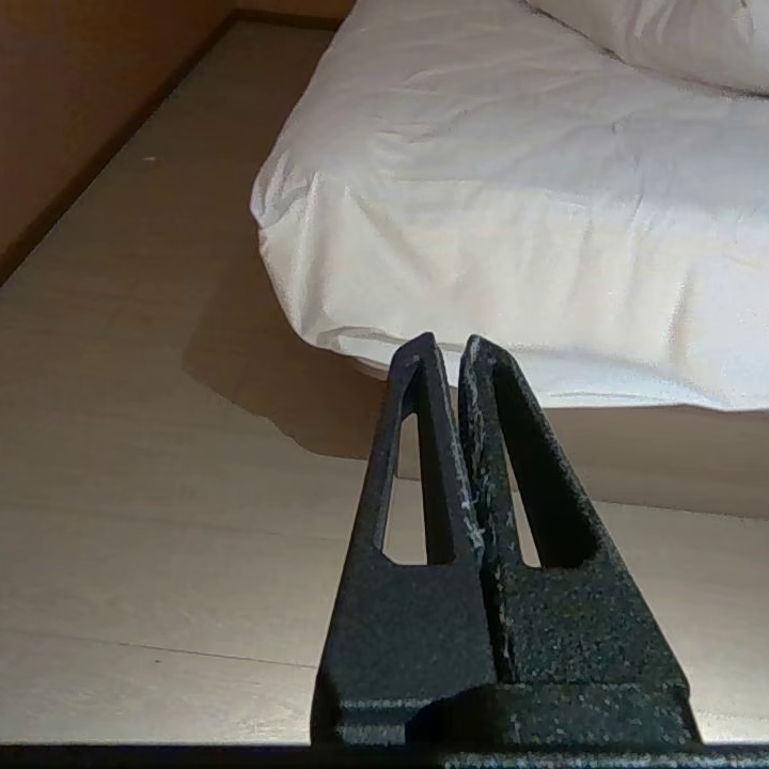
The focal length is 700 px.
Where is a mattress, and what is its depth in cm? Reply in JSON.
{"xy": [719, 249], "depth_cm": 73.7}
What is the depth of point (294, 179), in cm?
77.0
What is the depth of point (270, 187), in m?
0.774
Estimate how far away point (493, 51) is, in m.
0.954
